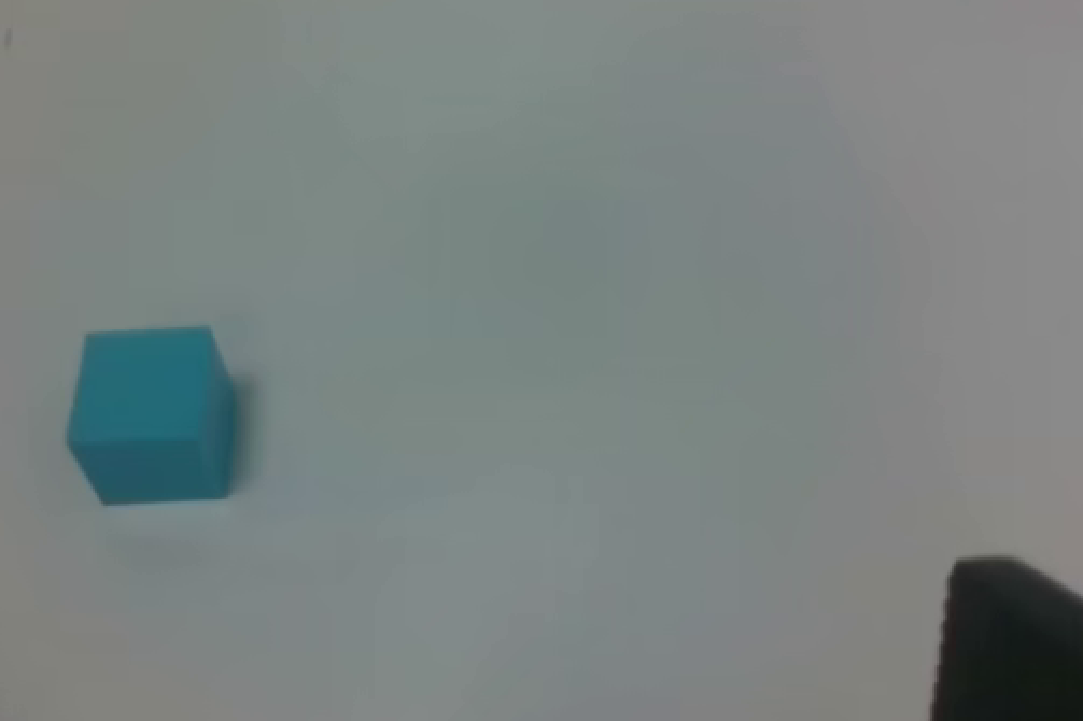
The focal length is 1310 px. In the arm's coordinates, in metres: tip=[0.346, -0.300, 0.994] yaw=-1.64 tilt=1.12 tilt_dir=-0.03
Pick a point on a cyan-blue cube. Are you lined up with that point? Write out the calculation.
Cyan-blue cube: pixel (153, 414)
Where the gripper would land if it went straight down: below the picture
Error right in the picture ≈ -0.087 m
Error up in the picture ≈ 0.180 m
Picture right, in the arm's axes = (cos(yaw), sin(yaw)) = (cos(-1.64), sin(-1.64)) = (-0.069, -0.998)
Picture up, in the arm's axes = (-sin(yaw), cos(yaw)) = (0.998, -0.069)
Move = error right · picture right + error up · picture up = -0.087 · (-0.069, -0.998) + 0.180 · (0.998, -0.069) = (0.186, 0.074) m
Target = tip + move = (0.346, -0.300) + (0.186, 0.074) = (0.532, -0.226) m
Length of the move = √(0.186² + 0.074²) = 0.200 m
Lined up (within 0.02 m)? 0.200 ≥ 0.02, so no
